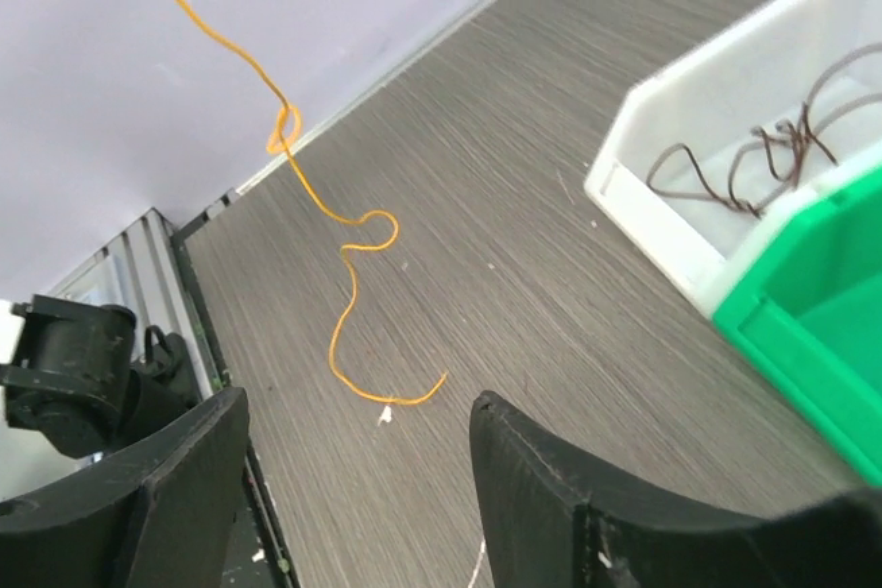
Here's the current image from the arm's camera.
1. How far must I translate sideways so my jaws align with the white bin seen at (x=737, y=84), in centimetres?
right: 21.9
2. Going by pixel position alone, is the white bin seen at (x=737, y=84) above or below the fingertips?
above
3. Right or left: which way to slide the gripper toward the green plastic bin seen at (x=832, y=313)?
right
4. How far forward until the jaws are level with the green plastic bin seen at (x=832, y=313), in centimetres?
11.3
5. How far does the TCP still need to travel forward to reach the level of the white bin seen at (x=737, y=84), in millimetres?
243
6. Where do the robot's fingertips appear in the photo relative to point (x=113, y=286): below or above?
below
